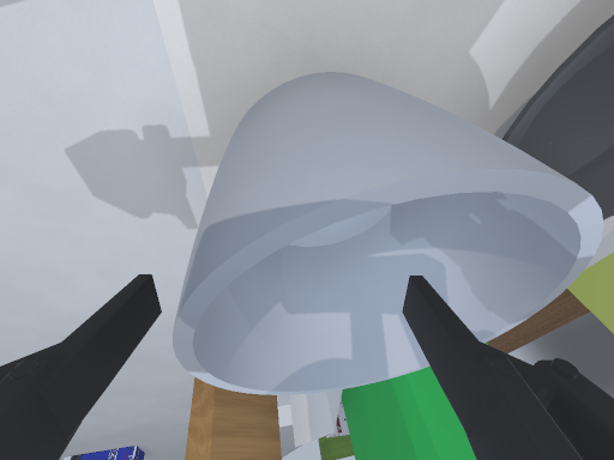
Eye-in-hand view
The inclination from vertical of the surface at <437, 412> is 0 deg.
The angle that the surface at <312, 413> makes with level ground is 90 deg.
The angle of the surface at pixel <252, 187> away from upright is 3 deg.
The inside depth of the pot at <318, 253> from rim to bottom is 7.7 centimetres.
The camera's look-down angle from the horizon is 44 deg.
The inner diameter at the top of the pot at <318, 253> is 10.5 centimetres.
